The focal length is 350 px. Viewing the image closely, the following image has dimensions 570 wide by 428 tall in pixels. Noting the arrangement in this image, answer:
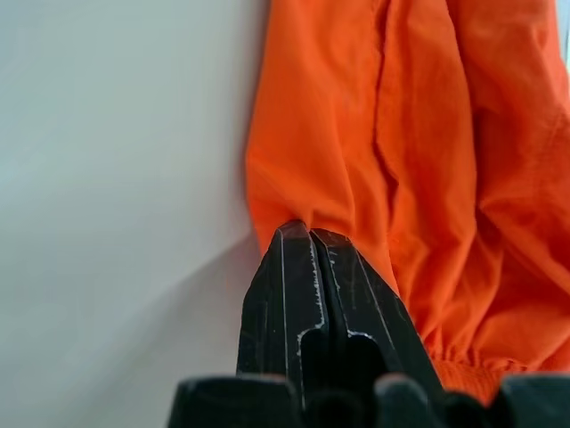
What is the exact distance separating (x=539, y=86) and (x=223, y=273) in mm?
117

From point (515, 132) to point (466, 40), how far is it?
0.120 ft

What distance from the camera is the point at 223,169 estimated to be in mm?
105

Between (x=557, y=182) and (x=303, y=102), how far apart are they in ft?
0.29

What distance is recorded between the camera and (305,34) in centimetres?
9.9

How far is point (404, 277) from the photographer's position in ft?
0.39

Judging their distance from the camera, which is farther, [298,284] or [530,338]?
[530,338]

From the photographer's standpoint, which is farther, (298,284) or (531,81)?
(531,81)

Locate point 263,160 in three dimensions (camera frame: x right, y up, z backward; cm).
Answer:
(-0.5, 1.4, -9.5)

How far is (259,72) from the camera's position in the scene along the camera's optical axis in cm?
11.3

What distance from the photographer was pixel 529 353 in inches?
4.92

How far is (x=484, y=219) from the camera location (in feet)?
0.42

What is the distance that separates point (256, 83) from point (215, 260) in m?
0.06

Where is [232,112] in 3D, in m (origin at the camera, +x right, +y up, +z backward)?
(-0.015, 0.030, -0.106)

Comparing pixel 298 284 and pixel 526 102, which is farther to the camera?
pixel 526 102

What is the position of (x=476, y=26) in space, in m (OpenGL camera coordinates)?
(0.068, 0.065, -0.121)

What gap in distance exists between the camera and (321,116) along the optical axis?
0.311 feet

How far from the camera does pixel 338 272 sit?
0.07 m

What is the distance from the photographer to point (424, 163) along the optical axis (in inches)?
4.72

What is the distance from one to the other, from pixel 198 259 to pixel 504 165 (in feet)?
0.35

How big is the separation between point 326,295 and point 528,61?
109 millimetres
